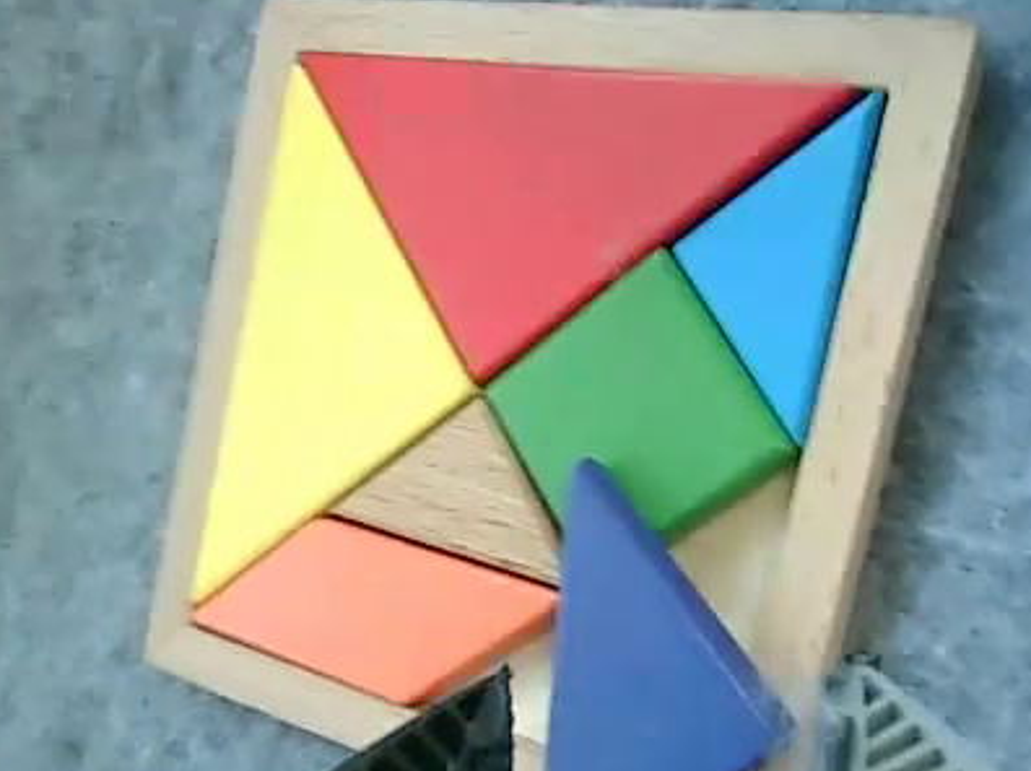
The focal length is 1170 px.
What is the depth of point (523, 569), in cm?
17.7
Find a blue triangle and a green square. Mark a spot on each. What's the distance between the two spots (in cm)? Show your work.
Blue triangle: pixel (767, 258), depth ≈ 16.1 cm
Green square: pixel (640, 388), depth ≈ 16.8 cm
Gap across the image ≈ 2.4 cm
Depth gap = 16.8 − 16.1 = 0.7 cm
Total distance = √(gap across the image² + depth gap²) = √(2.4² + 0.7²) = 2.5 cm
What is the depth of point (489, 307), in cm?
18.0
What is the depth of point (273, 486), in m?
0.199
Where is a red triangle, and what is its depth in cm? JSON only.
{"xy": [525, 180], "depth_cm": 17.8}
